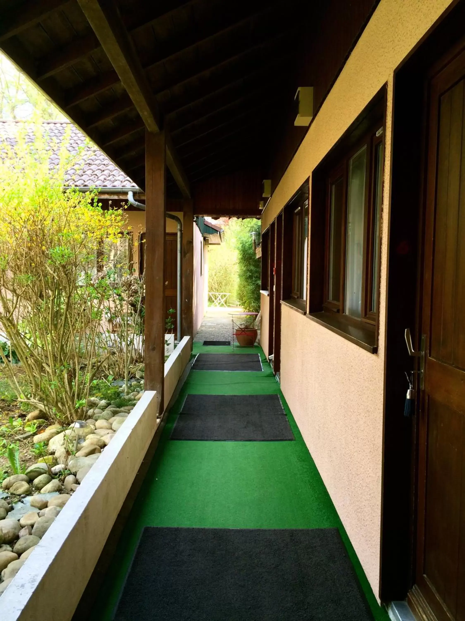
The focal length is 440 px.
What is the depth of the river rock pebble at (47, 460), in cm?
295.7
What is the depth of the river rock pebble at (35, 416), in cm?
378.5
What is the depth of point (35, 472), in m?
2.818
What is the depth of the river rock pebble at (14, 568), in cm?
190.7
